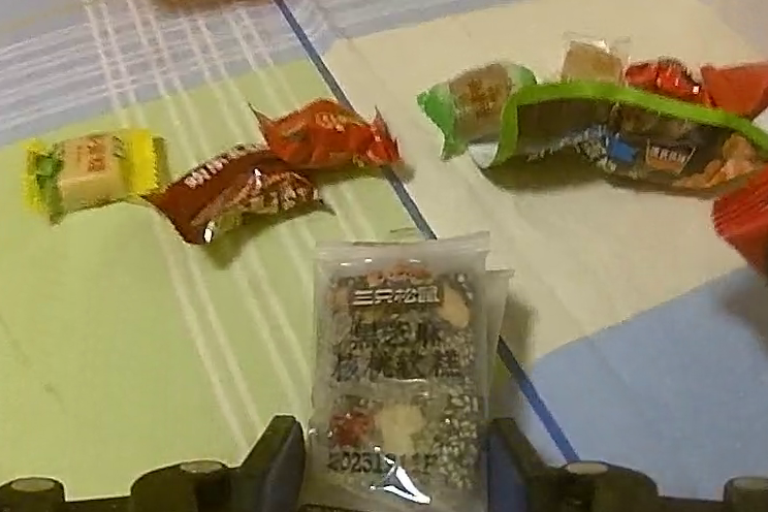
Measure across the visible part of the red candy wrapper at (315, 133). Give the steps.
Real size ≈ 4.0 cm
Edges: (263, 136), (389, 131)
Apparent size = √((389 − 263)² + (136 − 131)²) = 126 px
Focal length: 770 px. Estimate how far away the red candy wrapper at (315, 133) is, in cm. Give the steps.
Depth = focal length × real size / apparent size = 770 × 4.0 / 126 = 24.4 cm
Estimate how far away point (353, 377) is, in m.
0.16
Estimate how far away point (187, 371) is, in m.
0.20
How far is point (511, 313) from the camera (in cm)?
21.9
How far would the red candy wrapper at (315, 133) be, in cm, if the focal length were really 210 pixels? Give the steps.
Depth = focal length × real size / apparent size = 210 × 4.0 / 126 = 6.7 cm
